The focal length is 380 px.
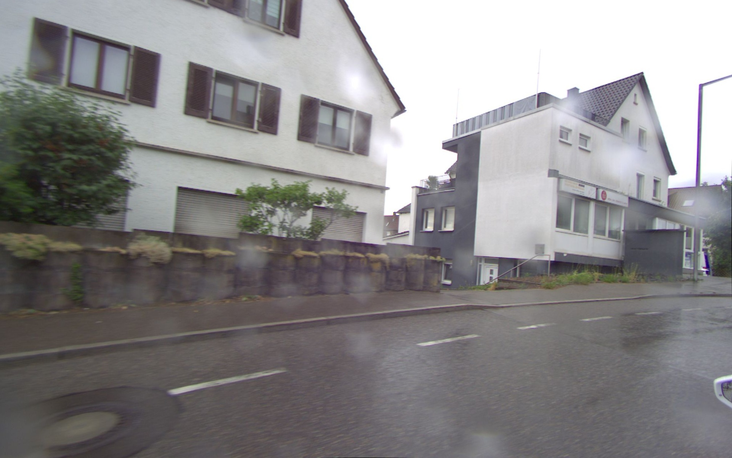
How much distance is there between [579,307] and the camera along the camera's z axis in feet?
25.6

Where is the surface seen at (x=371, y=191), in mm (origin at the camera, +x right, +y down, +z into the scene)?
(100, -1267, 12149)

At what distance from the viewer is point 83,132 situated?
6138 mm

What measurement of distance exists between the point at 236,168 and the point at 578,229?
14.5 meters

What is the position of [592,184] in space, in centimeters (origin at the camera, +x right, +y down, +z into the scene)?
(1004, -206, 1688)

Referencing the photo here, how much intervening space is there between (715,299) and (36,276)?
1474cm

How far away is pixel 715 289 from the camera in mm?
11844

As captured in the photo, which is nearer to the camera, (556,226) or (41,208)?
(41,208)

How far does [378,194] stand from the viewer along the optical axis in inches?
483

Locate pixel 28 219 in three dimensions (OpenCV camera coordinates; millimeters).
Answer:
(-5195, -180, 5729)

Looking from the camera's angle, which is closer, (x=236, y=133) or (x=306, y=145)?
(x=236, y=133)

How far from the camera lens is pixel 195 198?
973 centimetres

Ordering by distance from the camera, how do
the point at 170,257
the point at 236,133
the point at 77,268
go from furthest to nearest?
the point at 236,133, the point at 170,257, the point at 77,268

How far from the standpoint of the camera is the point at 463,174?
20.1 m

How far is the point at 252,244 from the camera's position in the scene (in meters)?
7.13

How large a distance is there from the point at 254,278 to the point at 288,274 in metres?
0.74

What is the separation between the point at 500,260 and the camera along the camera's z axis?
17631mm

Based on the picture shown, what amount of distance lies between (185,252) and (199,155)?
13.4ft

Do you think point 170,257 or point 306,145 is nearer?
point 170,257

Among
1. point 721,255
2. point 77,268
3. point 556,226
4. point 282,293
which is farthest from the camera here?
point 721,255

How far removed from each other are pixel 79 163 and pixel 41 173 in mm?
552

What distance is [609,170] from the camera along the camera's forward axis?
18.2 meters

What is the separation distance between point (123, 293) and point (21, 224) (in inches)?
63.5
